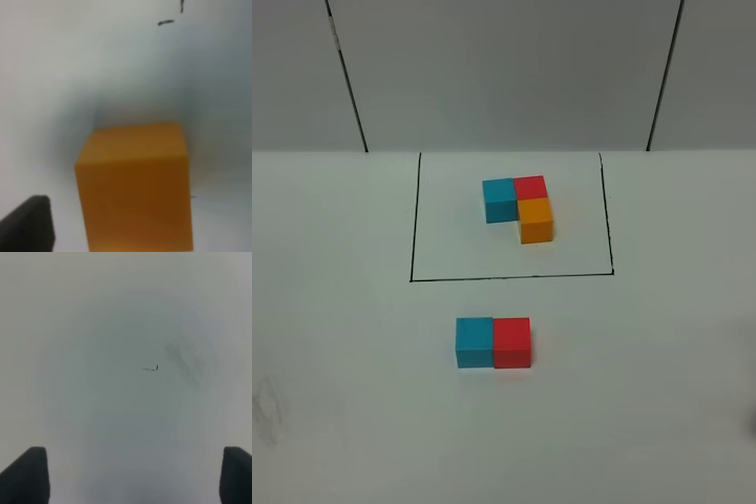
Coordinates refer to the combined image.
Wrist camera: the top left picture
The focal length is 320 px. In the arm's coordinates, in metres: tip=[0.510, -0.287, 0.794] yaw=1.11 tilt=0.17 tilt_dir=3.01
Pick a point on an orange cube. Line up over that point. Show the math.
Orange cube: pixel (136, 183)
Going straight down, the gripper lands at: (154, 205)
Offset right in the picture ≈ -0.007 m
Offset up in the picture ≈ 0.009 m
Picture right, in the arm's axes = (cos(yaw), sin(yaw)) = (cos(1.11), sin(1.11)) = (0.445, 0.896)
Picture up, in the arm's axes = (-sin(yaw), cos(yaw)) = (-0.896, 0.445)
Move = offset right · picture right + offset up · picture up = -0.007 · (0.445, 0.896) + 0.009 · (-0.896, 0.445) = (-0.011, -0.002) m
Target = tip + move = (0.510, -0.287) + (-0.011, -0.002) = (0.499, -0.289) m
Length of the move = √((-0.011)² + (-0.002)²) = 0.011 m
Lined up before moving (within 0.02 m)? 0.011 < 0.02, so yes
